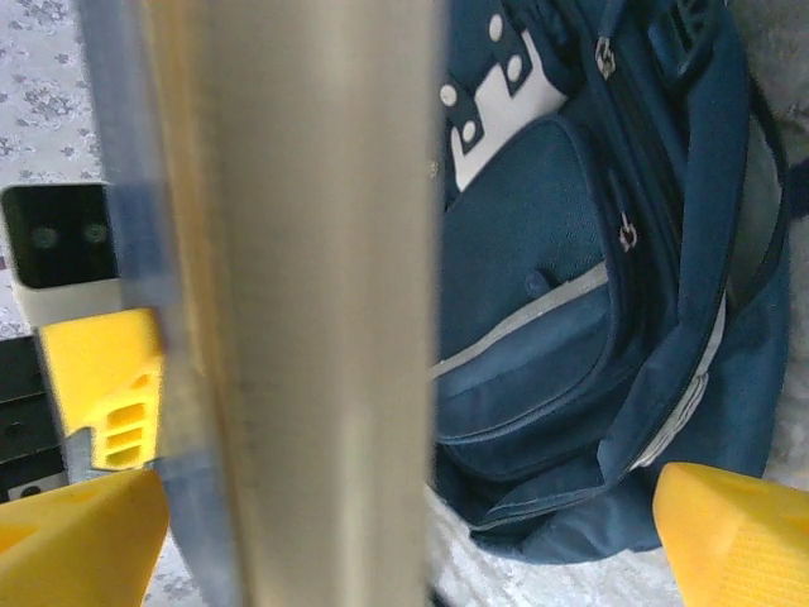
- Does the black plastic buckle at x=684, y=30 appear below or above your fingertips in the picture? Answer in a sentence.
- In the picture, the black plastic buckle at x=684, y=30 is above the fingertips.
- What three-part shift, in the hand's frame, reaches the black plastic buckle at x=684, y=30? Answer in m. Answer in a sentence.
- I can touch the black plastic buckle at x=684, y=30 with my fingertips by moving 0.11 m right, 0.09 m up and 0.16 m forward.
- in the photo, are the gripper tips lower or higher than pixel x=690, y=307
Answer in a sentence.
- In the photo, the gripper tips appear lower than pixel x=690, y=307.
